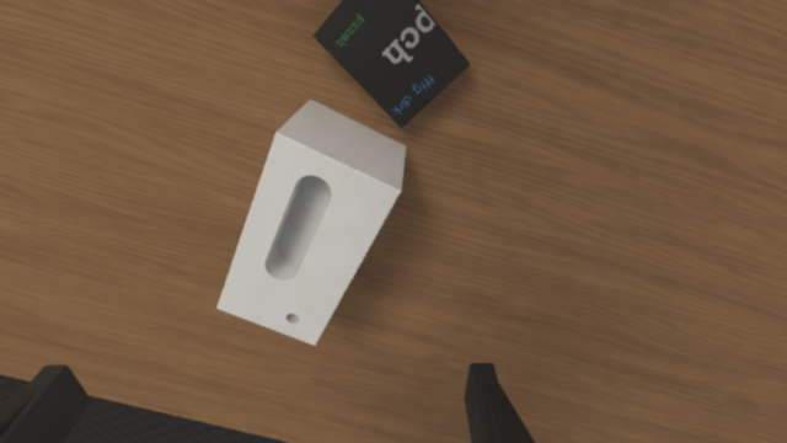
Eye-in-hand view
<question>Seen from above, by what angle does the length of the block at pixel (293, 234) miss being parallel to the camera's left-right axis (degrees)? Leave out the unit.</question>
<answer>64</answer>
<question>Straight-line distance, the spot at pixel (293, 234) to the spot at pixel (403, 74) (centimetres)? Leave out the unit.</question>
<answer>9</answer>
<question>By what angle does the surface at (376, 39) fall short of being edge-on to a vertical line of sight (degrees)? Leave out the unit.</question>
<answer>90</answer>
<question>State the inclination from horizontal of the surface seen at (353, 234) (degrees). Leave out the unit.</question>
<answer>0</answer>
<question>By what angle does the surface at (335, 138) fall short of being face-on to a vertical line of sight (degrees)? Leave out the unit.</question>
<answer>90</answer>
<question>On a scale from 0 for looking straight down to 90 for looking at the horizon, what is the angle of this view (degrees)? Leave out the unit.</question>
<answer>31</answer>
